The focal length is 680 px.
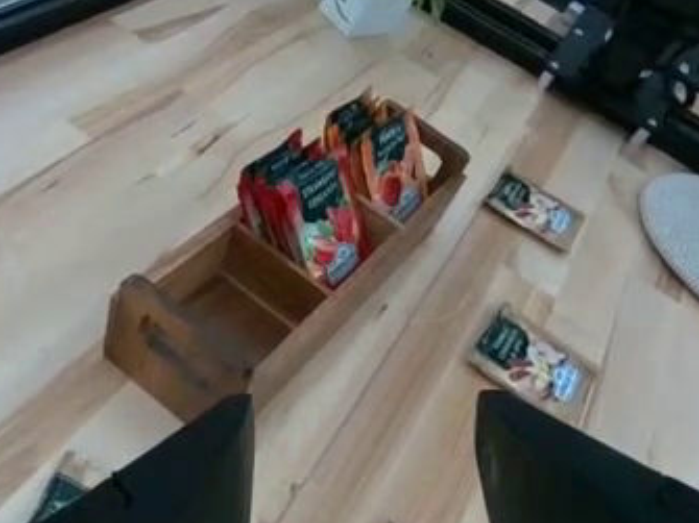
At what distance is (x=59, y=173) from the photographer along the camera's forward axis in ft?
1.302

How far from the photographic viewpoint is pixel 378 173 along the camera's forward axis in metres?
0.410

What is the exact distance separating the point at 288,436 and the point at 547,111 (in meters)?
0.460

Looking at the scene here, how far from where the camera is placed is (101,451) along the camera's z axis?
0.295 meters

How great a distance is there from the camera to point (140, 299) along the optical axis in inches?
11.20

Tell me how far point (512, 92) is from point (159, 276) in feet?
1.518

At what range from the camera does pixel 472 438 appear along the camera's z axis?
37.4 centimetres

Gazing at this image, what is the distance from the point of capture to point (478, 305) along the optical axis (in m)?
0.449

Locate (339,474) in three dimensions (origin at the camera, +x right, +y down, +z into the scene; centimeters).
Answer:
(-0.5, 10.6, 33.0)

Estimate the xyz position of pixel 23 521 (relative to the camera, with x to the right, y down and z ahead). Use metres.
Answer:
(-0.134, 0.107, 0.263)

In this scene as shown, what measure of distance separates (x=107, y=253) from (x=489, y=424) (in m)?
0.316

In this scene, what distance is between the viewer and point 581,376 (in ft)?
1.425

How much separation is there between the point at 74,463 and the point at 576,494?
0.265 metres

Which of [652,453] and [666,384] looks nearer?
[652,453]

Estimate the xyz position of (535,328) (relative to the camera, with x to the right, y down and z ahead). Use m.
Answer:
(0.122, 0.045, 0.452)

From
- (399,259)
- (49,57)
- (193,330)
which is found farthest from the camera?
(49,57)

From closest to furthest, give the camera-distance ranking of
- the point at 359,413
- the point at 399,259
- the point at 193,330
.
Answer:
the point at 193,330, the point at 359,413, the point at 399,259

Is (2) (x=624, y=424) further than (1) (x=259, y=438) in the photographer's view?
Yes

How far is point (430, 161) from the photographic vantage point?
0.508 m

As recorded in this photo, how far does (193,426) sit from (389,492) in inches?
10.37

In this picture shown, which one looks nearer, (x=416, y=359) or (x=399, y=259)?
(x=416, y=359)

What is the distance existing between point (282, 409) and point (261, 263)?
3.07 inches

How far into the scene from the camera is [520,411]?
96 millimetres
